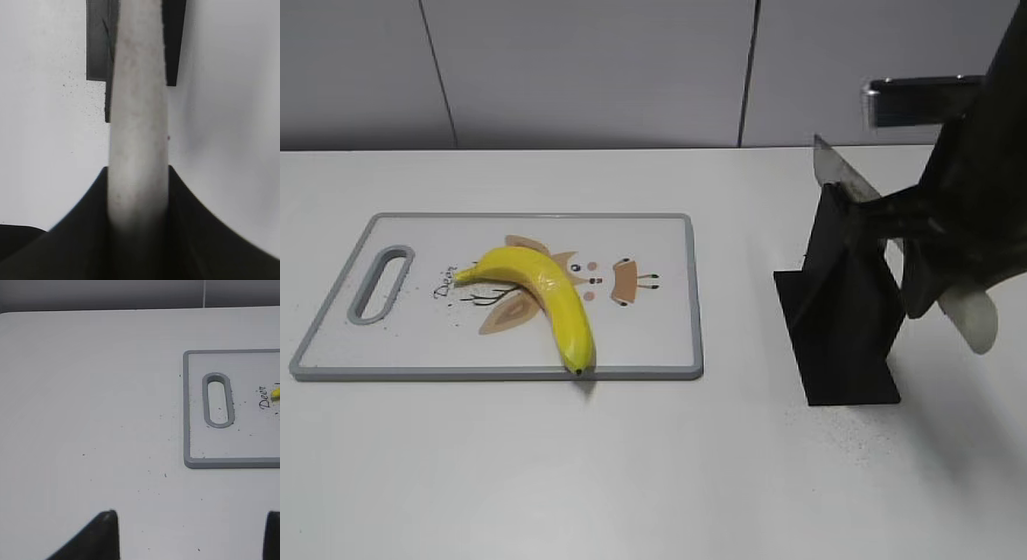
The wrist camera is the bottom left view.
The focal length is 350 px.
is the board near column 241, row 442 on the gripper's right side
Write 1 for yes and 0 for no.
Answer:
1
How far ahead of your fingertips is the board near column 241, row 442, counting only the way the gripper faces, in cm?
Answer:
31.2 centimeters
